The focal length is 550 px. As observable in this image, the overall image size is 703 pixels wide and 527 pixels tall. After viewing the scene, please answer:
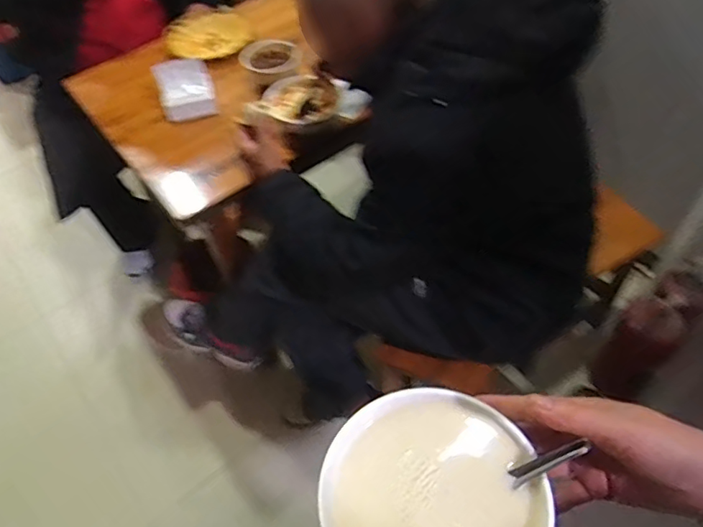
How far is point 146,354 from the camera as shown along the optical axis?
1.615 m

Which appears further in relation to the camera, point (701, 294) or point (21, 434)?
point (21, 434)

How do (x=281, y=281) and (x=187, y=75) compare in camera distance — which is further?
(x=187, y=75)

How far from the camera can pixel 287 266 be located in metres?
1.011

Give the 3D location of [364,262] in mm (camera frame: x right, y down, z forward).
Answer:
(20, -2, 874)

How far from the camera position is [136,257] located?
179.8 centimetres

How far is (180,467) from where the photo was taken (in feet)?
4.736

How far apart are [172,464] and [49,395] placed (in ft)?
1.420

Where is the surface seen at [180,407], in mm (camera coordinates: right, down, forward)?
(-476, 402, 1532)

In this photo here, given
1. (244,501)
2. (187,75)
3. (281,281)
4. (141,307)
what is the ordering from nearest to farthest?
1. (281,281)
2. (187,75)
3. (244,501)
4. (141,307)

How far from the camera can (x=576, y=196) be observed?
83.6 cm

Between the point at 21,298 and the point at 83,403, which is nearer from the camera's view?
the point at 83,403

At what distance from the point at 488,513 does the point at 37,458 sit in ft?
4.749

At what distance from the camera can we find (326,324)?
126.8 centimetres

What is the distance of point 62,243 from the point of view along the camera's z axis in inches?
75.95

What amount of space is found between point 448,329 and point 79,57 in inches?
46.80

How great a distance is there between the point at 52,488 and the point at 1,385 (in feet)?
1.292

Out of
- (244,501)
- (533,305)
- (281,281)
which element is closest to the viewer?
(533,305)

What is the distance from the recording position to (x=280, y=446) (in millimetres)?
1454

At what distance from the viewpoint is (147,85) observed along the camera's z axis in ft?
4.098

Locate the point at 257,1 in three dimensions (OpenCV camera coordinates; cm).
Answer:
(-24.0, -67.2, 140.7)

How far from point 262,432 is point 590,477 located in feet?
4.267

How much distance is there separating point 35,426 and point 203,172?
940 mm
